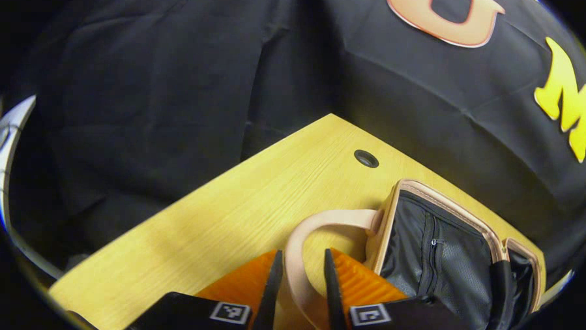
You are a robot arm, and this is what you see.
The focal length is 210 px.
Checking the spot at x=167, y=100 against the spot at x=188, y=42, the one with less depth is the spot at x=188, y=42.
From the lens, the spot at x=310, y=74 is about 442 mm away.
The camera's distance to the spot at x=282, y=99 is greater than its distance to the spot at x=390, y=162 by 116 mm.
For the spot at x=459, y=40 versus the spot at x=277, y=67, closer to the camera is the spot at x=459, y=40.
